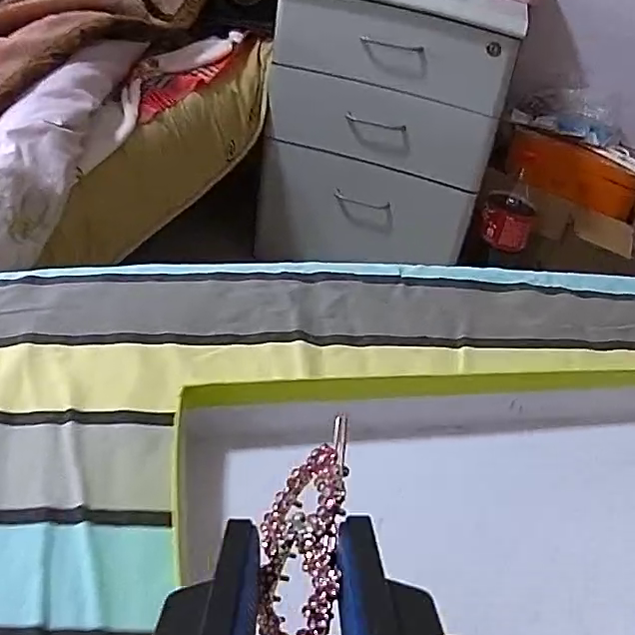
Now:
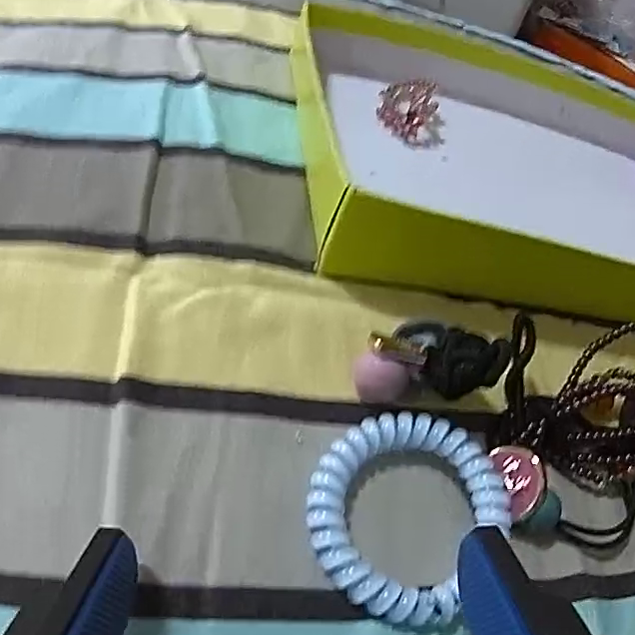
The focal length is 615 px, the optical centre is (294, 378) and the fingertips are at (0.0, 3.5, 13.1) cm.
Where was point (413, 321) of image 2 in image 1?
out of view
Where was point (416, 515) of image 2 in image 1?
out of view
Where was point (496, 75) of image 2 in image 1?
[424, 399]
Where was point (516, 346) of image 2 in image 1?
out of view
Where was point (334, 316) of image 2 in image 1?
out of view
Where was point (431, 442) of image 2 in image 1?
out of view
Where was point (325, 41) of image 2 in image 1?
[219, 418]
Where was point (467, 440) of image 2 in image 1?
out of view
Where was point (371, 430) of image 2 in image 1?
out of view
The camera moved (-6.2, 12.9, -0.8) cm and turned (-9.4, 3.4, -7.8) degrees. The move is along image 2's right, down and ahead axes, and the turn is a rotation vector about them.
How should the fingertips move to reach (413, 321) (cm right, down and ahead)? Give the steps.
In image 1: out of view, so can't triangulate
Depth ~ 17.5 cm
Right of the camera = (x - centre x) * depth / focal length = (413 - 294) * 17.5 / 615 = 3.4 cm
Down from the camera = (y - centre y) * depth / focal length = (321 - 378) * 17.5 / 615 = -1.6 cm
From the fingertips = (right, down, depth) - fingertips = (3.4, -1.6, 17.5) - (0.0, 3.5, 13.1) = (3.4, -5.1, 4.4) cm
Between the fingers? no
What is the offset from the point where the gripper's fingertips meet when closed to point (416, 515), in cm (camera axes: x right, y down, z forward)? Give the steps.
In image 1: out of view, so can't triangulate
Depth ~ 15.2 cm
Right of the camera = (x - centre x) * depth / focal length = (416 - 294) * 15.2 / 615 = 3.0 cm
Down from the camera = (y - centre y) * depth / focal length = (515 - 378) * 15.2 / 615 = 3.4 cm
From the fingertips = (right, down, depth) - fingertips = (3.0, 3.4, 15.2) - (0.0, 3.5, 13.1) = (3.0, -0.1, 2.1) cm
Between the fingers? no
